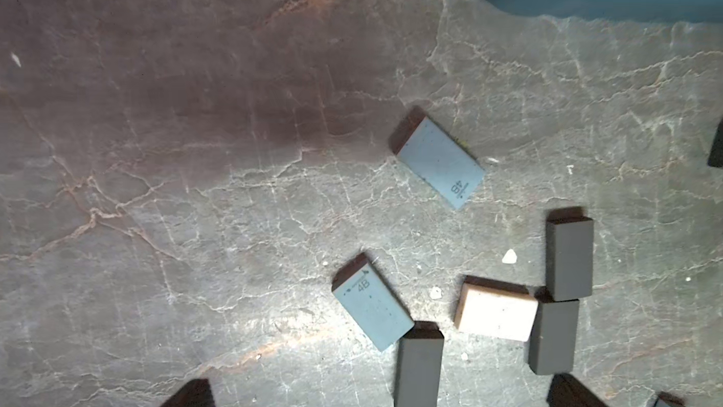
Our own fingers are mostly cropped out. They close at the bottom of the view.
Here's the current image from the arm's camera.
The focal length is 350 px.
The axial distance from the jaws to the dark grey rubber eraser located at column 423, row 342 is 3 in.
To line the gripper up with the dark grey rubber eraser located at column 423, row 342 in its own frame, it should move 1 in right and 3 in down.
